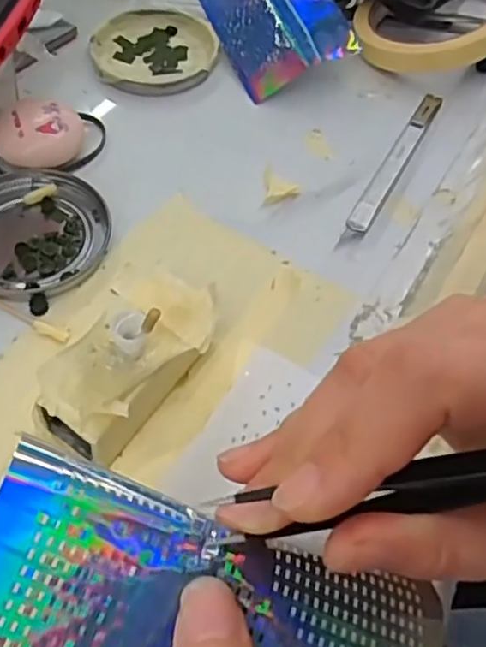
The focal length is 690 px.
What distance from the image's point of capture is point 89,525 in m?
0.170

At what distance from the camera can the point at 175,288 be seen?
289 millimetres

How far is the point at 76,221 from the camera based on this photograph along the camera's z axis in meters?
0.344

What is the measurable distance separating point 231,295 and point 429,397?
18.7cm

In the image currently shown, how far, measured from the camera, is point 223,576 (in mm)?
176

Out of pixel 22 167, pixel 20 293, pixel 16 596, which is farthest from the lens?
pixel 22 167

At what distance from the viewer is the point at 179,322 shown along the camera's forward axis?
0.279 meters

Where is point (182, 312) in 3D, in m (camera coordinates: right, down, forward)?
(-0.025, -0.005, 0.281)

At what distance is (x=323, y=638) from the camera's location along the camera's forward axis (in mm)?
195

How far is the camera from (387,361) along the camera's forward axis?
0.516 ft

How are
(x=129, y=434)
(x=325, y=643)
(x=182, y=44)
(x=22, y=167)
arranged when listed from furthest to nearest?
(x=182, y=44)
(x=22, y=167)
(x=129, y=434)
(x=325, y=643)

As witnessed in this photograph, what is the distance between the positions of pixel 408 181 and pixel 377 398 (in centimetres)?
25.3

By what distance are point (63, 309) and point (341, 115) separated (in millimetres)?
206

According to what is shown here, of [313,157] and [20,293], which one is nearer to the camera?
[20,293]

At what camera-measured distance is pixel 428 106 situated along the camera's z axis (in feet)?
1.365

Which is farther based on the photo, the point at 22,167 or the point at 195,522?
the point at 22,167

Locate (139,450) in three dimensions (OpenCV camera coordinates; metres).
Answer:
(-0.042, 0.051, 0.281)

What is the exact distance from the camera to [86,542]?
0.551 feet

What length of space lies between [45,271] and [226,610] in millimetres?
203

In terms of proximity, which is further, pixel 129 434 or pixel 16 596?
pixel 129 434

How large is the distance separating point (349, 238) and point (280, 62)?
5.25 inches

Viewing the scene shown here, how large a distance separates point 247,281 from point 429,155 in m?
0.144

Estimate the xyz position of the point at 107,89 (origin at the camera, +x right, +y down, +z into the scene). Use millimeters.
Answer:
(-83, -143, 400)
